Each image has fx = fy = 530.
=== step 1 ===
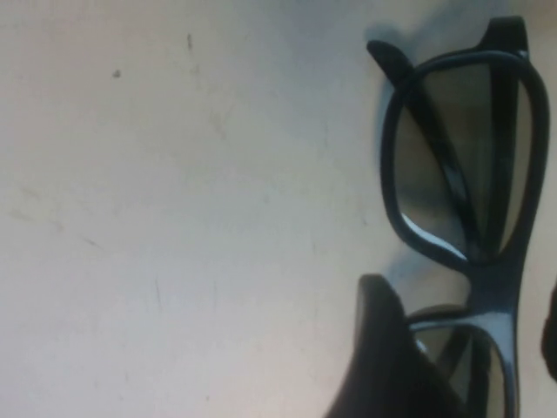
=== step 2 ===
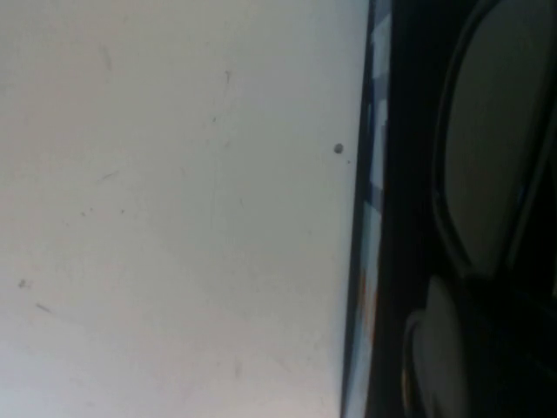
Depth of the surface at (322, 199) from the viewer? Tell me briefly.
Around 0.198 m.
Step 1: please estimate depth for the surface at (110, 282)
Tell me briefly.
Its depth is about 0.188 m.
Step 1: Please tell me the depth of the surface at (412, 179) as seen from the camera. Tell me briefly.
0.180 m or so.
